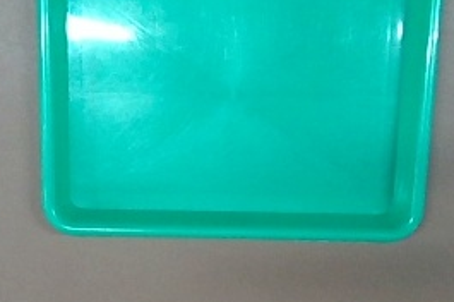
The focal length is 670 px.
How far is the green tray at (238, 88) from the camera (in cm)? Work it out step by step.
Real size ≈ 33.4 cm
Edges: (41, 89), (432, 89)
Size in pixels = 432 − 41 = 391 px
Distance = focal length × real size ÷ size in pixels = 670 × 33.4 ÷ 391 = 57.2 cm
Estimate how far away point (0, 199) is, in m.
0.618
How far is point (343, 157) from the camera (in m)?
0.598
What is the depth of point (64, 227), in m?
0.599
